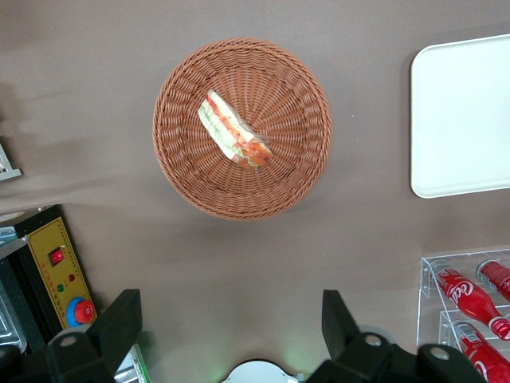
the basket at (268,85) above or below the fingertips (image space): Above
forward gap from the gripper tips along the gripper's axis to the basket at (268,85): 0.396 meters
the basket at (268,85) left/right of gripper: Right
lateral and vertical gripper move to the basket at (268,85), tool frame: Right by 0.033 meters / up by 0.176 meters
